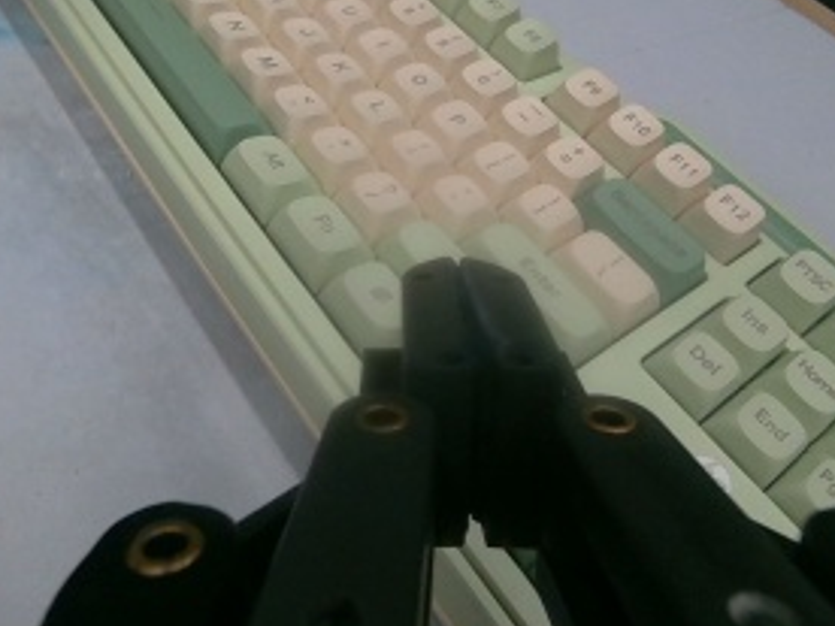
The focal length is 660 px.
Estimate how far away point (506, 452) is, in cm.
7.8
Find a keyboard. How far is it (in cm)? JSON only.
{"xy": [367, 125], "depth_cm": 18.1}
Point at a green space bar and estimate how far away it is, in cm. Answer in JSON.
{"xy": [207, 98], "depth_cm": 17.4}
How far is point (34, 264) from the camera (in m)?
0.16
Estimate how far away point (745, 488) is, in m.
0.14
